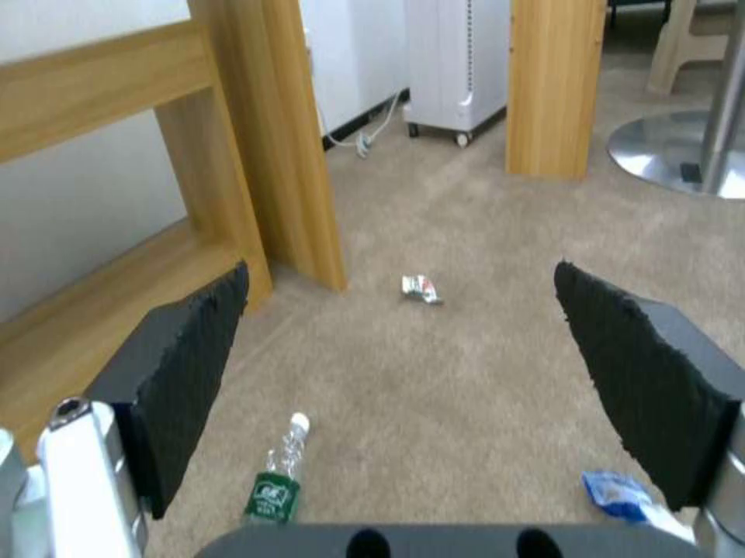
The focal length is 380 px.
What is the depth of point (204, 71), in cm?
71.2
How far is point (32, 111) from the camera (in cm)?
55.2
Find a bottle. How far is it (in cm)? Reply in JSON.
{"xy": [278, 476], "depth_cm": 51.7}
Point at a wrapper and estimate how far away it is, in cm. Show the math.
Location: (420, 290)
Opposite edges: (401, 282), (437, 293)
Size in the image = √((437 - 401)² + (293 - 282)²) = 38 px
True size ≈ 7.8 cm
Depth = focal length × true size / size in the image = 380 × 7.8 / 38 = 78.0 cm
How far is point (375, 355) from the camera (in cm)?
71.6
